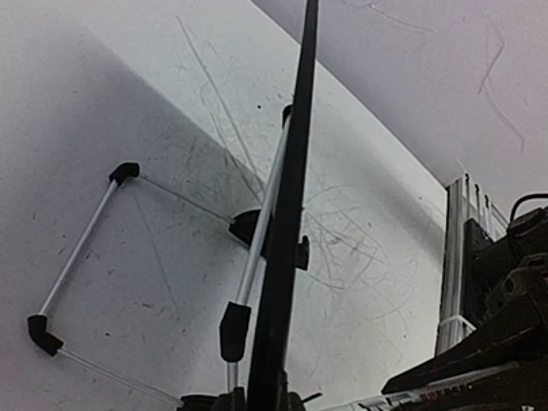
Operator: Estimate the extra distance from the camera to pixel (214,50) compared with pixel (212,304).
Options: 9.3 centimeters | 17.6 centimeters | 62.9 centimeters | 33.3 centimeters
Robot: 17.6 centimeters
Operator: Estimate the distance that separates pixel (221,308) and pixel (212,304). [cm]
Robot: 0.8 centimeters
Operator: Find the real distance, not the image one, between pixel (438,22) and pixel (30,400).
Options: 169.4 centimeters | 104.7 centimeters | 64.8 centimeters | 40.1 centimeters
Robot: 64.8 centimeters
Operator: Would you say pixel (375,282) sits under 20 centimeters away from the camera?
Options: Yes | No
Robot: No
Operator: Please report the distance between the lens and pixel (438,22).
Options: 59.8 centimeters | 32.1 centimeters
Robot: 59.8 centimeters
